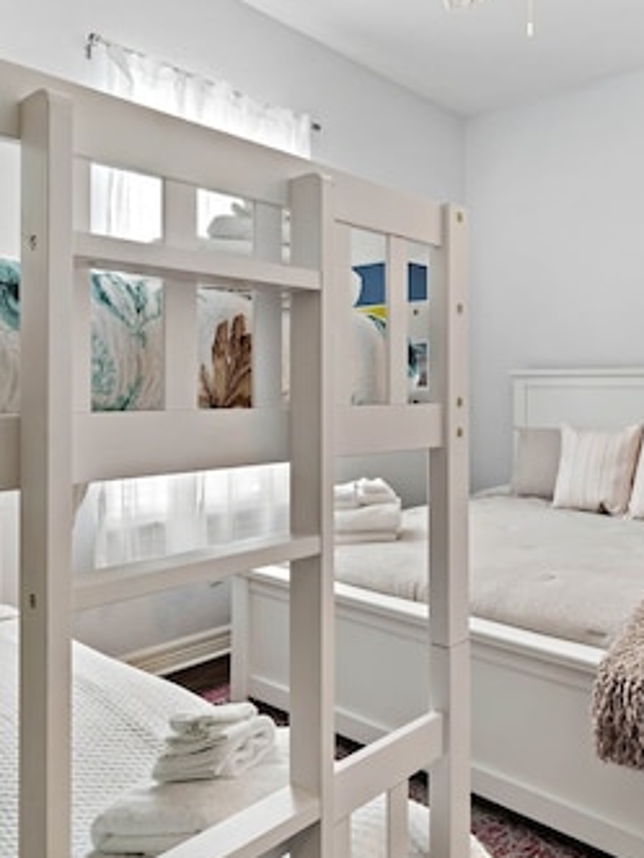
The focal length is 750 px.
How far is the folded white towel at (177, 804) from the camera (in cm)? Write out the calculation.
Edge pixels: (91, 847), (288, 750)
Real size ≈ 32.3 cm
Size in pixels = sqrt((288 - 91)^2 + (847 - 750)^2) = 220 px
Distance = focal length * real size / size in pixels = 750 * 32.3 / 220 = 110.1 cm
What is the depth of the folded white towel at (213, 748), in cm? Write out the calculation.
Edge pixels: (156, 757), (275, 729)
Real size ≈ 19.2 cm
Size in pixels = sqrt((275 - 156)^2 + (757 - 729)^2) = 122 px
Distance = focal length * real size / size in pixels = 750 * 19.2 / 122 = 118.0 cm
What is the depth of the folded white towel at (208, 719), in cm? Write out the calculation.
Edge pixels: (169, 728), (257, 709)
Real size ≈ 14.8 cm
Size in pixels = sqrt((257 - 169)^2 + (728 - 709)^2) = 90 px
Distance = focal length * real size / size in pixels = 750 * 14.8 / 90 = 123.3 cm
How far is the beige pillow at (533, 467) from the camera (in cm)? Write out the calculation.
Edge pixels: (538, 427), (532, 497)
Real size ≈ 33.3 cm
Size in pixels = sqrt((538 - 532)^2 + (497 - 427)^2) = 70 px
Distance = focal length * real size / size in pixels = 750 * 33.3 / 70 = 356.8 cm
